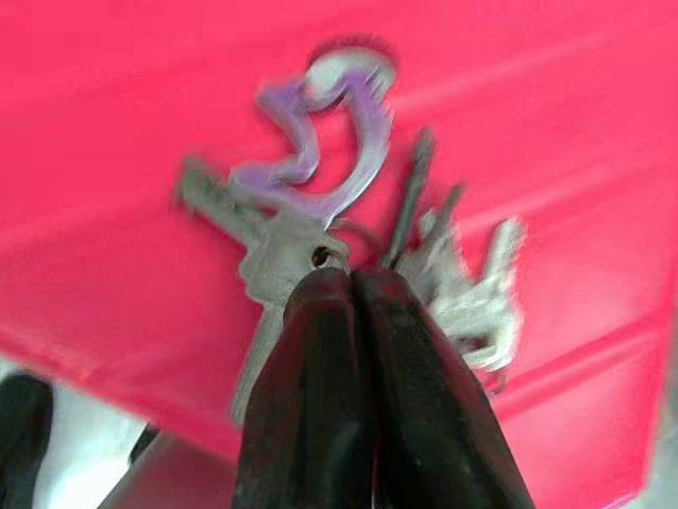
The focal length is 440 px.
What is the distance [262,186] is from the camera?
4.59 inches

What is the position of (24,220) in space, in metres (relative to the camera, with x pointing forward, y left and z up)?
(0.116, 0.084, 0.009)

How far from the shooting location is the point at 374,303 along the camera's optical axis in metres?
0.07

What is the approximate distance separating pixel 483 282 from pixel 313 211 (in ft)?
0.17

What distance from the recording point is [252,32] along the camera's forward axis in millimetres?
118

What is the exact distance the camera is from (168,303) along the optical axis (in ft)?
0.39

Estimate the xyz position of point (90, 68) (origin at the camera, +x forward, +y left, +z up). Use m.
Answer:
(0.117, 0.067, 0.051)

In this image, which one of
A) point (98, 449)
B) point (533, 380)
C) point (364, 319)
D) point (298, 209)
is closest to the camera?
point (364, 319)

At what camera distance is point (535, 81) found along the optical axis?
12.9cm

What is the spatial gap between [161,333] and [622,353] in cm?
14.3

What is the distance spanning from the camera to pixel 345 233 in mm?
120

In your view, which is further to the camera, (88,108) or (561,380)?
(561,380)

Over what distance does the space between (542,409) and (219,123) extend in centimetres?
13.6

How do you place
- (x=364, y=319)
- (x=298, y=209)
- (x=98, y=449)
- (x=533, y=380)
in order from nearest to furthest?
(x=364, y=319) → (x=298, y=209) → (x=533, y=380) → (x=98, y=449)

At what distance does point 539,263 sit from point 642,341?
4.2cm

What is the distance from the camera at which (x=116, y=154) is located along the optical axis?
118 millimetres

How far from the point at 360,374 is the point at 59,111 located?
112 millimetres

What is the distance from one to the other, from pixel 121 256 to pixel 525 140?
12.0cm

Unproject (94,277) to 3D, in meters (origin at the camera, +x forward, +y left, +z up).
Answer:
(0.118, 0.066, -0.006)

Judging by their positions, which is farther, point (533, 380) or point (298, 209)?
point (533, 380)

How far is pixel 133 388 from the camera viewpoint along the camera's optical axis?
0.12 m

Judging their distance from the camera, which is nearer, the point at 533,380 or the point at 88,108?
the point at 88,108

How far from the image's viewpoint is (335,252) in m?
0.11
